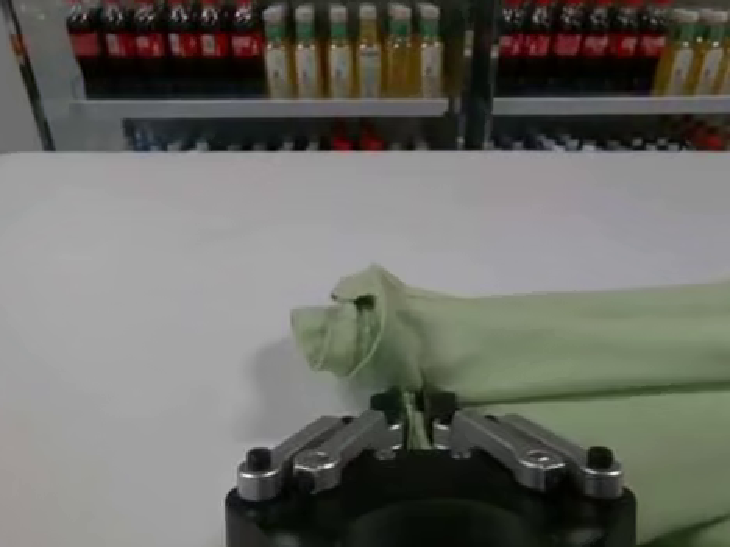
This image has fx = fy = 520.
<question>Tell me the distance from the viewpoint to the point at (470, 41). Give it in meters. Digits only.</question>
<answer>1.103</answer>
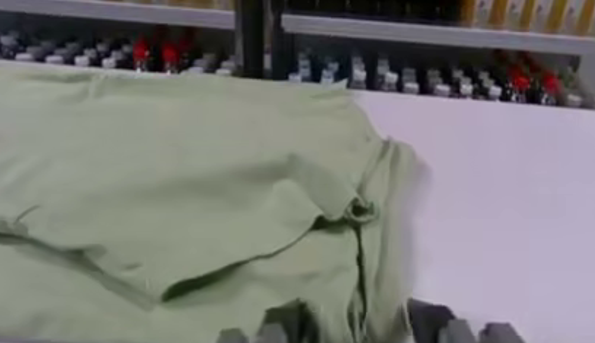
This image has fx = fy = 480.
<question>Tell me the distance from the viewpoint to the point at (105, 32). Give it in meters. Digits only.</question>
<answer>1.501</answer>
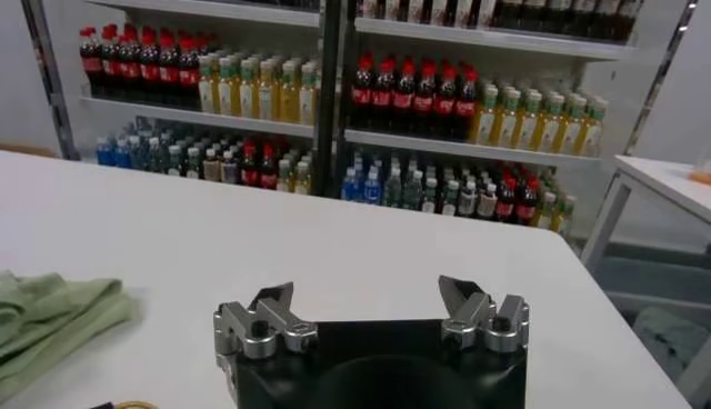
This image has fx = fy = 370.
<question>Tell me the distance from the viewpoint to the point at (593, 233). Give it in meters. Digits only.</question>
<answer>1.182</answer>
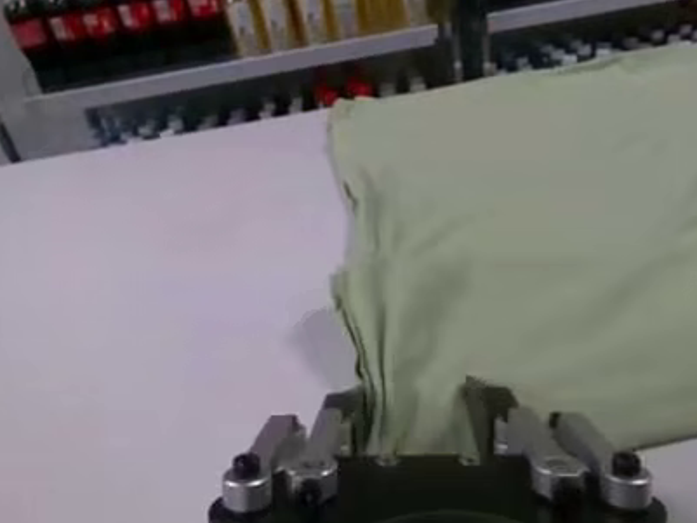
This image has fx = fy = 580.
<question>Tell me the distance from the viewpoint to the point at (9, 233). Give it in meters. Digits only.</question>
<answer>0.412</answer>
